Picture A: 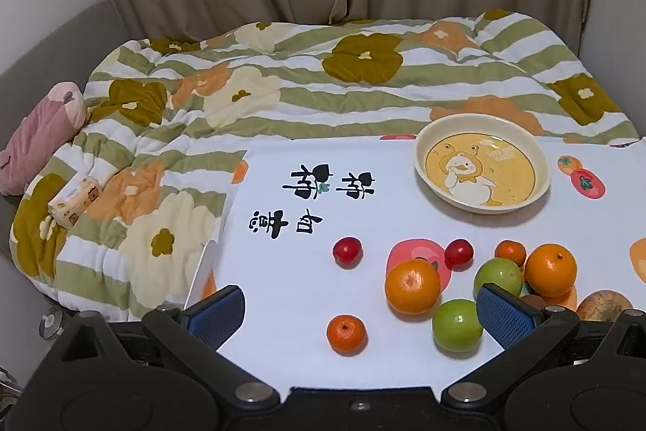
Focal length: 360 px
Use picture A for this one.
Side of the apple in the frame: right.
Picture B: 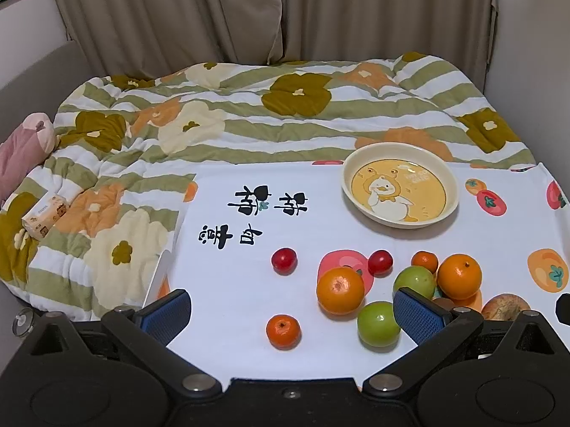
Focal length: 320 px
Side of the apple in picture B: right.
